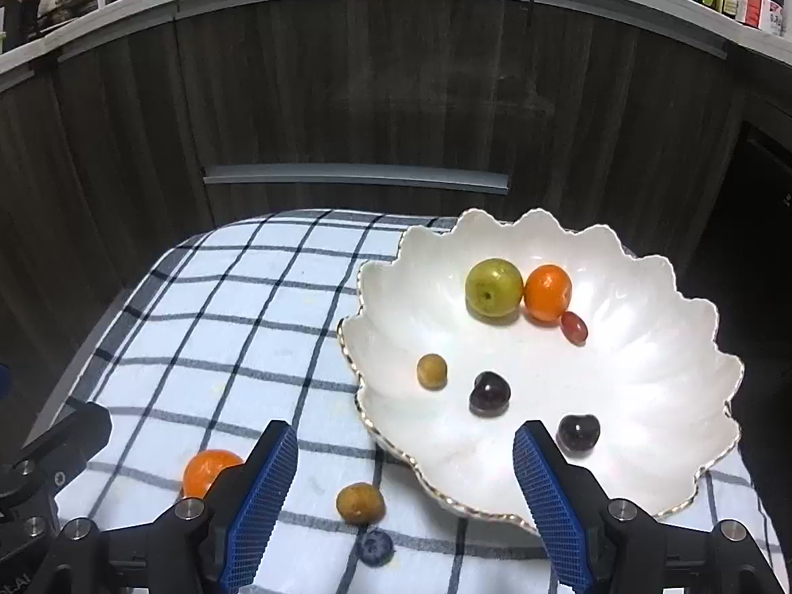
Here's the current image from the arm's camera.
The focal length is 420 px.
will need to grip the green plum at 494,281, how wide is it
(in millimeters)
46 millimeters

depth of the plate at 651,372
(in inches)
11.3 inches

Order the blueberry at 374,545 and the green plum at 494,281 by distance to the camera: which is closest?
The blueberry

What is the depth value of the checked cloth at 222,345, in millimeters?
321 millimeters

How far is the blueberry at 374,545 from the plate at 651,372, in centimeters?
24.2 centimeters

